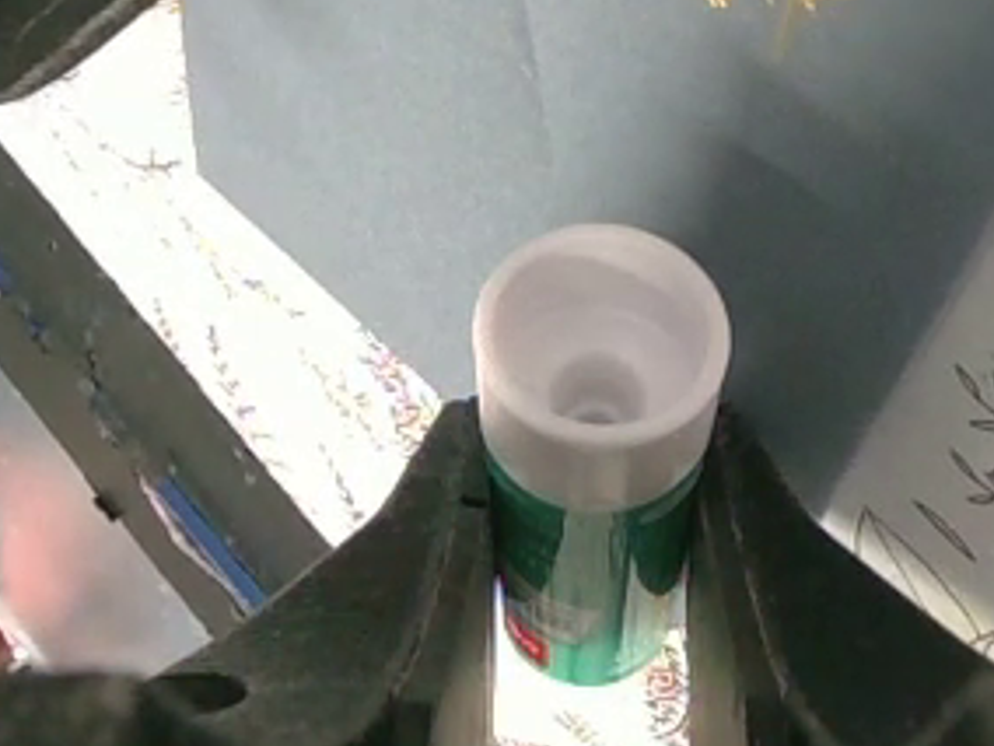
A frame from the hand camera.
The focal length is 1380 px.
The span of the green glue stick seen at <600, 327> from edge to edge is 0.018 m.
